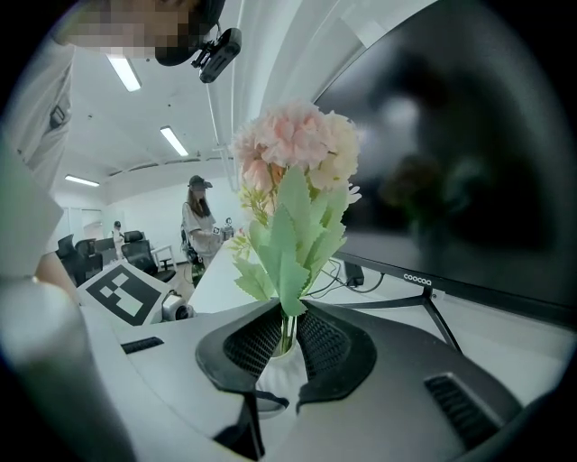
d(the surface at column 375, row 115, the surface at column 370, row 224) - 0.168 m
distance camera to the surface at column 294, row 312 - 0.087 m
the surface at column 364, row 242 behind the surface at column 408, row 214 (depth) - 0.084 m
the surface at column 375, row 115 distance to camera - 0.140 m
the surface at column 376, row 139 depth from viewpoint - 0.155 m
